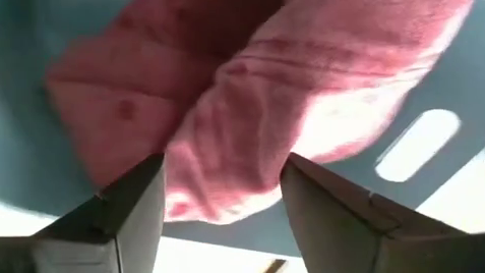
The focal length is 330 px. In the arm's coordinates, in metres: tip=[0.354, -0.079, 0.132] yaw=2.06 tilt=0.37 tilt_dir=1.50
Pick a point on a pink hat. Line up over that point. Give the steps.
Pink hat: pixel (273, 57)
Going straight down, the gripper lands at: (219, 150)
Offset right in the picture: about 0.020 m
Offset up in the picture: about 0.030 m
Picture right, in the arm's axes = (cos(yaw), sin(yaw)) = (cos(2.06), sin(2.06)) = (-0.470, 0.883)
Picture up, in the arm's axes = (-sin(yaw), cos(yaw)) = (-0.883, -0.470)
Move = offset right * picture right + offset up * picture up = 0.020 * (-0.470, 0.883) + 0.030 * (-0.883, -0.470) = (-0.036, 0.004) m
New position = tip + move = (0.354, -0.079) + (-0.036, 0.004) = (0.318, -0.075) m
Distance to move = sqrt((-0.036)^2 + 0.004^2) = 0.036 m
Lined up before moving (within 0.02 m)? 0.036 >= 0.02, so no
